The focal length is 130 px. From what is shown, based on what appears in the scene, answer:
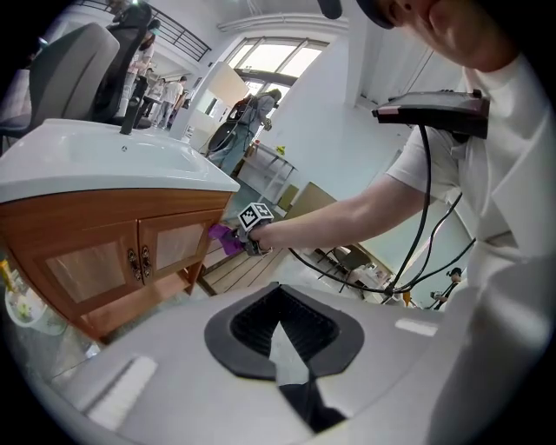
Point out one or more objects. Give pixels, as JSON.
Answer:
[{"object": "cabinet", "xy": [114, 209]}]

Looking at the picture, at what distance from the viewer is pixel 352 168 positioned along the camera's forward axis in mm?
2135

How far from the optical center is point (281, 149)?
6.771 ft

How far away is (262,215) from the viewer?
0.40 metres

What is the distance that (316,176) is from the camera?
2380mm

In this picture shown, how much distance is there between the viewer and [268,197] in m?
2.53

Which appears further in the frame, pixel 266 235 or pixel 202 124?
pixel 202 124

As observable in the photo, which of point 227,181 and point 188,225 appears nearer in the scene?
point 188,225

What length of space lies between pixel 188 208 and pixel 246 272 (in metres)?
0.88

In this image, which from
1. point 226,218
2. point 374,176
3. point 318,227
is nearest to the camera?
point 318,227

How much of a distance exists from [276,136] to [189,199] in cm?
276.2

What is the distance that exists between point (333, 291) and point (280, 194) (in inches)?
75.87

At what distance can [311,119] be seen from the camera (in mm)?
2184

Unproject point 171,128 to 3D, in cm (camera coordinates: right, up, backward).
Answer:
(-236.3, 206.4, -206.5)

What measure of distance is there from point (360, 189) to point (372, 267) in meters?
1.59

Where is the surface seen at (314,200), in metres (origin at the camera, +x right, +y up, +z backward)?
(0.696, 0.389, -2.433)

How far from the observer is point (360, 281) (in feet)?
7.29

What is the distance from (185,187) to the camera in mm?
281
